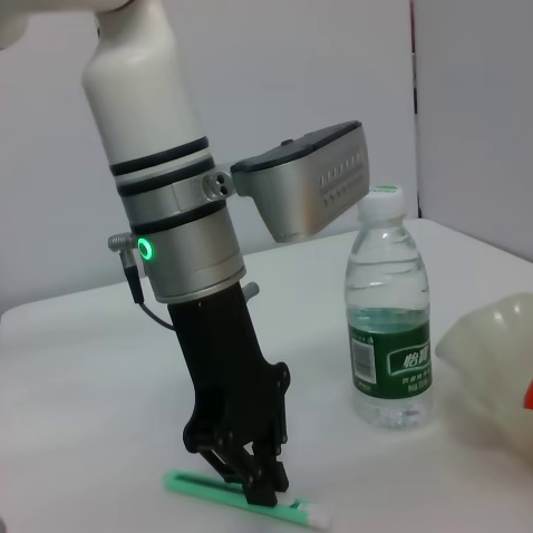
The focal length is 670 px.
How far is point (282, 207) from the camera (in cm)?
35.1
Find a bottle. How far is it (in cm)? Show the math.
Location: (389, 313)
Edges: (383, 186), (392, 427)
Span in the image = sqrt((392 - 383)**2 + (427 - 186)**2) = 241 px
Real span ~ 17.9 cm
Depth = focal length * real span / span in the image = 670 * 17.9 / 241 = 49.8 cm
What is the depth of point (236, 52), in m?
0.862
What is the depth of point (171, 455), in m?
0.515
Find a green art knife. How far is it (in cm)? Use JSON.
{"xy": [242, 501], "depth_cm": 44.6}
